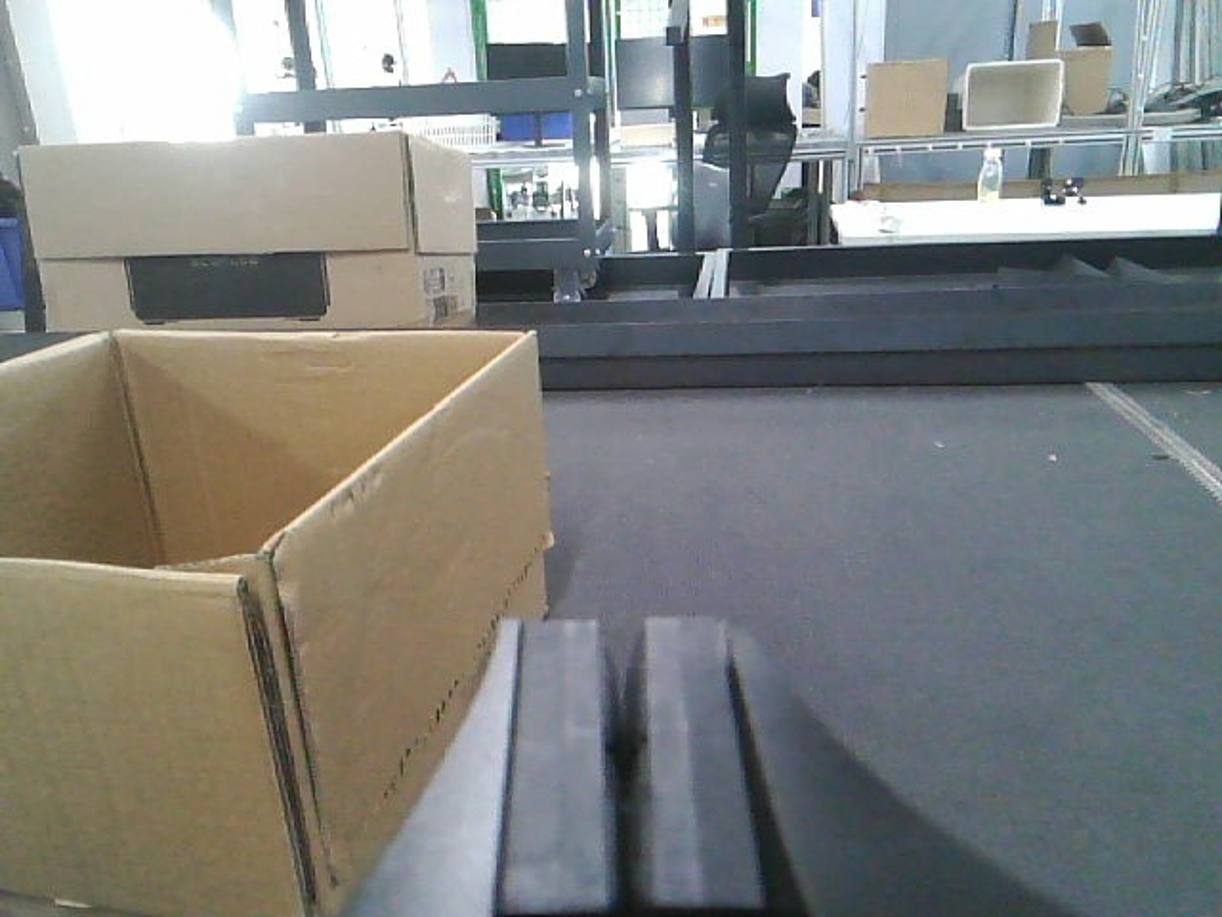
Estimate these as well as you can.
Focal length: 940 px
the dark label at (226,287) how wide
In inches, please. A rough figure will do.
3 in.

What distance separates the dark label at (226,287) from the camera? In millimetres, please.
1121 mm.

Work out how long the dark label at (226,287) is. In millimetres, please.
250 mm.

